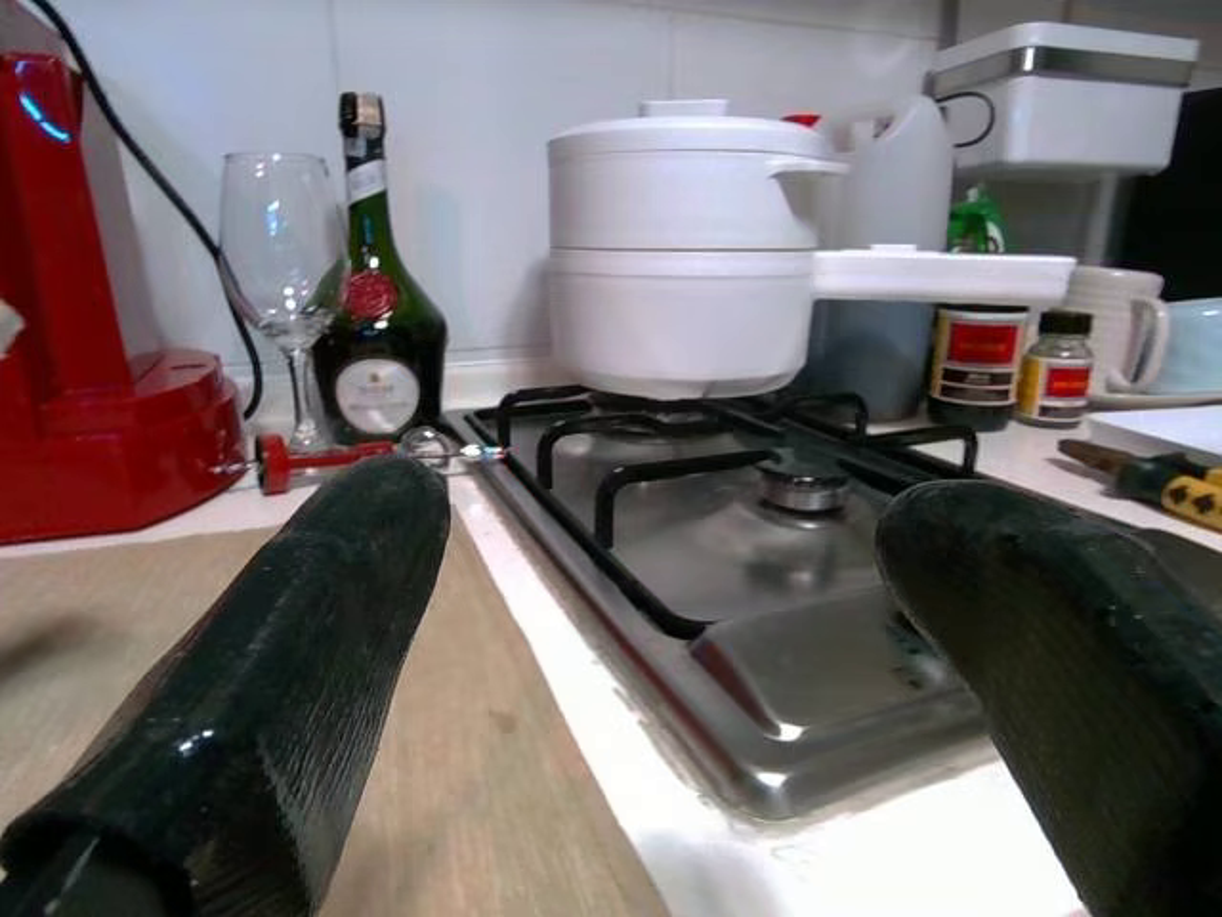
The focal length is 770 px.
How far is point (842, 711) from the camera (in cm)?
22.2
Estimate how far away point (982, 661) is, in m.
0.084
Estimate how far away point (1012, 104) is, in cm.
65.9
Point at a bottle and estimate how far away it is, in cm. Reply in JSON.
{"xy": [1054, 381], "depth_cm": 59.8}
